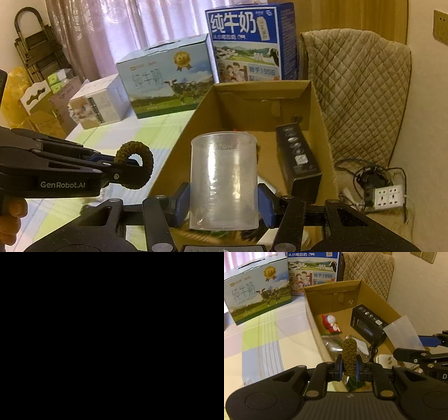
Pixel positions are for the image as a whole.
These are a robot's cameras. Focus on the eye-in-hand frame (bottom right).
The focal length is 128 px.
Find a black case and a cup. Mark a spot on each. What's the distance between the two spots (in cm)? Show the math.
Black case: at (367, 323), depth ~ 37.5 cm
Cup: at (402, 332), depth ~ 17.5 cm
Difference in the image plane ~ 3.0 cm
Depth difference = 37.5 - 17.5 = 20.0 cm
Total distance = sqrt(difference in the image plane**2 + depth difference**2) = sqrt(3.0**2 + 20.0**2) = 20.2 cm
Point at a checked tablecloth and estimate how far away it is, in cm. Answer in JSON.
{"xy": [268, 340], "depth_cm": 35.9}
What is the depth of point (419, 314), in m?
0.747
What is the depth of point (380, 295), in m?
0.860
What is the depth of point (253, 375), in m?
0.267
